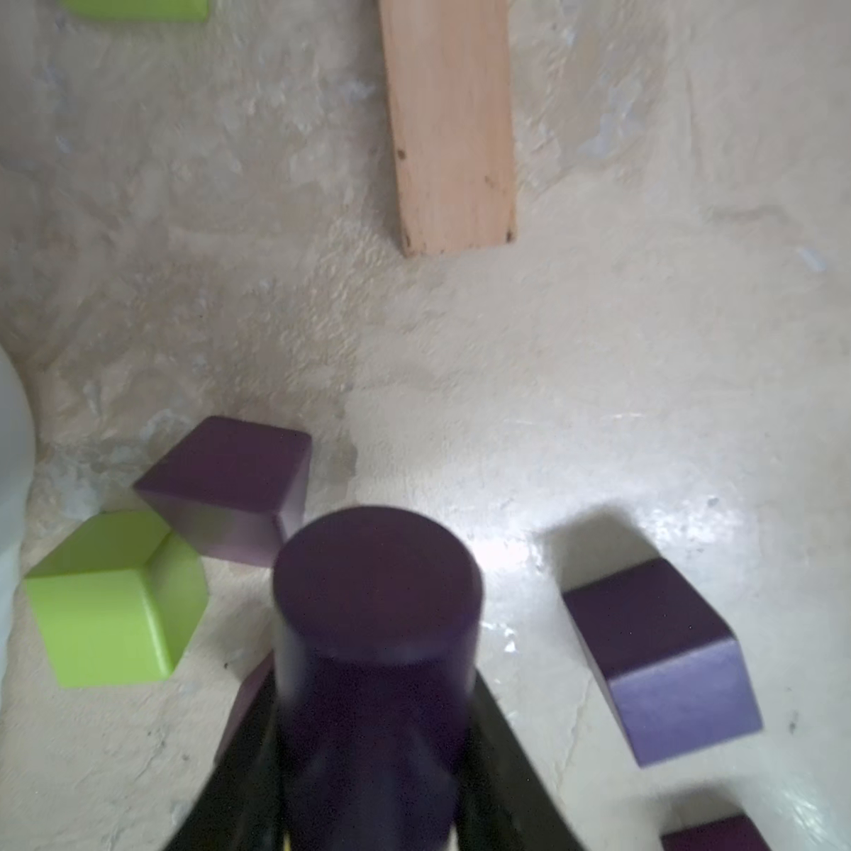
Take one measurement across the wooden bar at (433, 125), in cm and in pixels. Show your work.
Real size ≈ 2.4 cm
Endpoints: (390, 128), (513, 122)
Size in the image = √((513 − 390)² + (128 − 122)²) = 123 px
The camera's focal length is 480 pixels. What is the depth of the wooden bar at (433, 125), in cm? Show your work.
Depth = focal length × real size ÷ size in the image = 480 × 2.4 ÷ 123 = 9.4 cm
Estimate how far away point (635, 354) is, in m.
0.120
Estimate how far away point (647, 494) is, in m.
0.130
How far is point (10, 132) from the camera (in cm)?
11.3
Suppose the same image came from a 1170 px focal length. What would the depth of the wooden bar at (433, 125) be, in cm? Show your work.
Depth = focal length × real size ÷ size in the image = 1170 × 2.4 ÷ 123 = 22.8 cm
